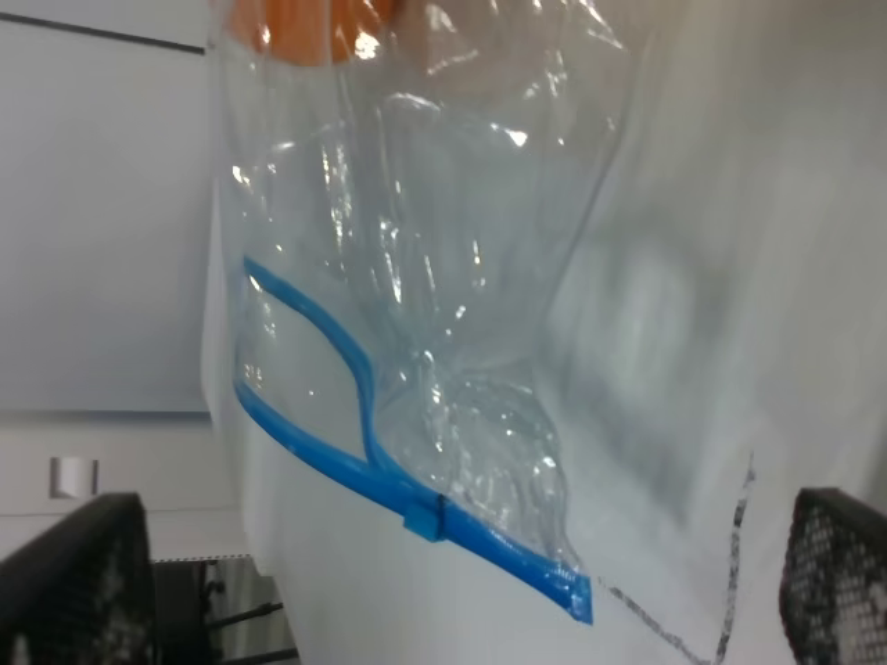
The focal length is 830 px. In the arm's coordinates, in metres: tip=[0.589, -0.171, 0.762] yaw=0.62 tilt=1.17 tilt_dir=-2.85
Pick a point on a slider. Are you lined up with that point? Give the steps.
Slider: at (423, 518)
Spot straight below the gripper: (785, 501)
Error right in the image ≈ -0.070 m
Error up in the image ≈ -0.017 m
Image right, in the arm's axes = (cos(yaw), sin(yaw)) = (cos(0.62), sin(0.62)) = (0.814, 0.581)
Image up, in the arm's axes = (-sin(yaw), cos(yaw)) = (-0.581, 0.814)
Move = error right × image right + error up × image up = -0.070 × (0.814, 0.581) + (-0.017) × (-0.581, 0.814) = (-0.047, -0.055) m
Goal = tip + move = (0.589, -0.171) + (-0.047, -0.055) = (0.542, -0.226) m
Length of the move = √((-0.047)² + (-0.055)²) = 0.072 m
Lined up (within 0.02 m)? 0.072 ≥ 0.02, so no
